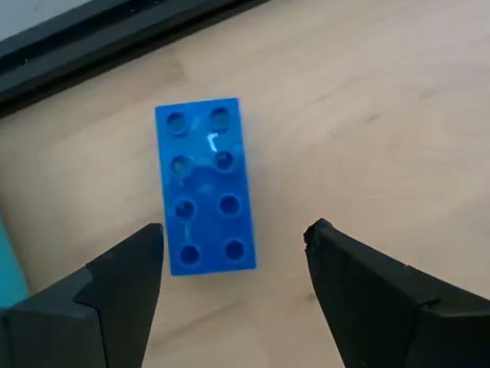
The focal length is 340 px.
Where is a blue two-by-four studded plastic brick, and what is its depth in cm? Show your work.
Position in the image: (199, 137)
Edge pixels: (197, 102), (214, 273)
Size in the image = √((214 - 197)² + (273 - 102)²) = 172 px
Actual size ≈ 6.4 cm
Depth = focal length × actual size / size in the image = 340 × 6.4 / 172 = 12.7 cm
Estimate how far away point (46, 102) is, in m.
0.15
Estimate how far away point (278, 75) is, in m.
0.15
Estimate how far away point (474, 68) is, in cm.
14.4
